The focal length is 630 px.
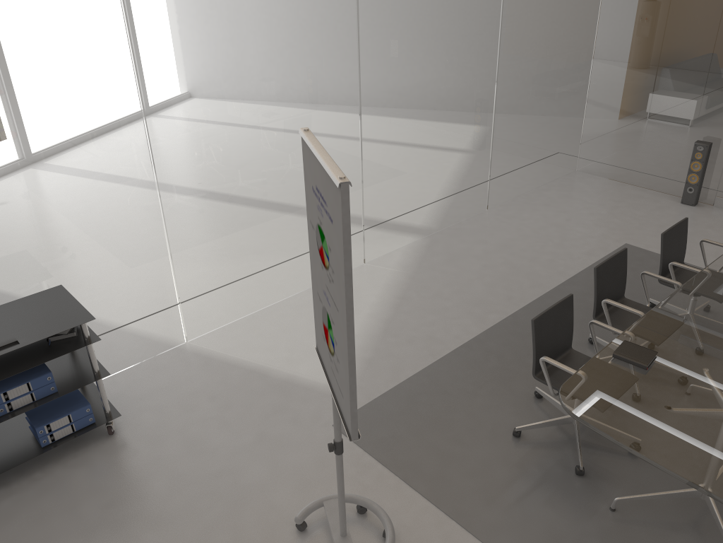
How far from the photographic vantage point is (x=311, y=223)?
2.61 meters

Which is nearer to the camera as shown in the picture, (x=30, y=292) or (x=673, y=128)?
(x=30, y=292)

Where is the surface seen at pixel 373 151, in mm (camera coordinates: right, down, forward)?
(103, -1062, 5558)

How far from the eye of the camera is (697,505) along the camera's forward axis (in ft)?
11.1

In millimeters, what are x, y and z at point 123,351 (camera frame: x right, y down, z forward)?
(-1726, 575, 4536)

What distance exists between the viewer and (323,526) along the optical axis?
131 inches

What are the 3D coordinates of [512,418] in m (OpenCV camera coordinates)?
(0.97, 0.95, 4.02)

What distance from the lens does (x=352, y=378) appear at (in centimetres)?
230

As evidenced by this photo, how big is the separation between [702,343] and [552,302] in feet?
6.02

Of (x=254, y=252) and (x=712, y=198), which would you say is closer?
(x=254, y=252)

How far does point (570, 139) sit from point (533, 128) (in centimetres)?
91

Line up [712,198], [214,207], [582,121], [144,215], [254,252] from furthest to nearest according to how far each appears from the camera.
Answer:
[582,121] > [712,198] > [254,252] > [214,207] > [144,215]

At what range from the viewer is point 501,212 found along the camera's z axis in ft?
23.0

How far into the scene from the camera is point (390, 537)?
313 centimetres

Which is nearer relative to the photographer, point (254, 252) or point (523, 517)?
point (523, 517)

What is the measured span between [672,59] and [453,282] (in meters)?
3.71

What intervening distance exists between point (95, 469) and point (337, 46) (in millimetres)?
3462

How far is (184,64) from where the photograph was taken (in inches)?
162

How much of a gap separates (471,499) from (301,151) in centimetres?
292

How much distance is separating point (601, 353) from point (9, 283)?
11.5ft

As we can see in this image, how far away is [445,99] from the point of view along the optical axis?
597cm

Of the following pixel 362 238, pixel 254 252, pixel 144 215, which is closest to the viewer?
pixel 144 215

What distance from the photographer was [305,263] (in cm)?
546
